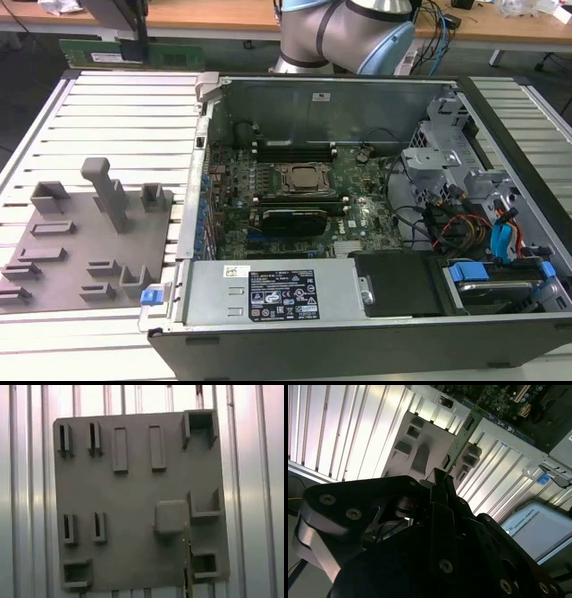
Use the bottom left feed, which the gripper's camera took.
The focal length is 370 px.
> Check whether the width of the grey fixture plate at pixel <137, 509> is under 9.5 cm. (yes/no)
no
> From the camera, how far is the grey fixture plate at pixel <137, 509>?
450 mm
